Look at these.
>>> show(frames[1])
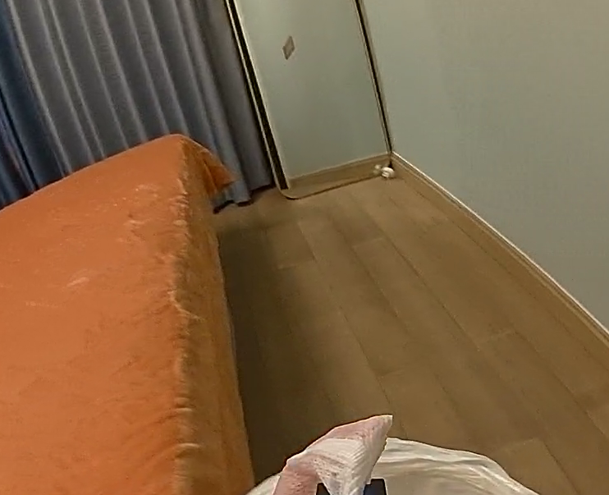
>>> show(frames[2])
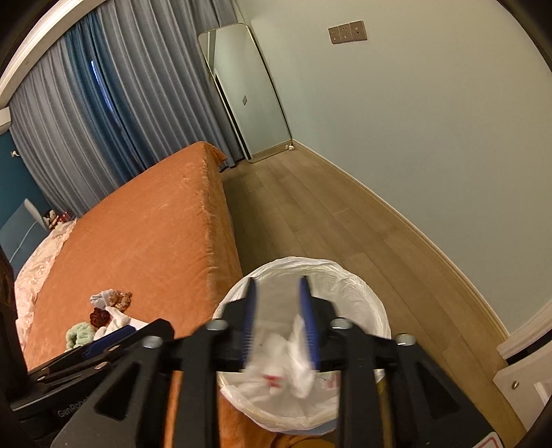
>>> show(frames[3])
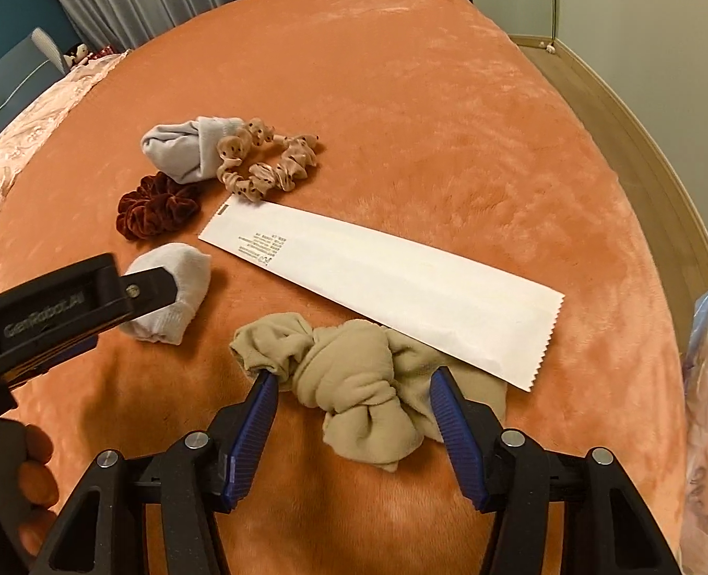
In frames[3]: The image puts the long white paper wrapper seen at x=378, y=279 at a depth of 5.6 inches.
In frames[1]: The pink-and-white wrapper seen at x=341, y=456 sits 4.6 inches from the camera.
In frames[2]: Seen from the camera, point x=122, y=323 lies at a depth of 13.5 inches.
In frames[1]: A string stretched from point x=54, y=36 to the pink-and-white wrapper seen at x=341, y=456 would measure 82.4 inches.
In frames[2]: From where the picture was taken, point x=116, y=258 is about 24.2 inches away.
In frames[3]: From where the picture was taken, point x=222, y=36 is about 20.4 inches away.
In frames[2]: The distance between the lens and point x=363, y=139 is 38.4 inches.
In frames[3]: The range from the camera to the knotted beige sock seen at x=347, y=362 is 4.6 inches.
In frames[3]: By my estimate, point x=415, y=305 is 5.1 inches from the camera.
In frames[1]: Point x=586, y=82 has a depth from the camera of 33.9 inches.
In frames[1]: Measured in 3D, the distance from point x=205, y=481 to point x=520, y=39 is 43.0 inches.
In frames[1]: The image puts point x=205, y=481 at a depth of 17.1 inches.
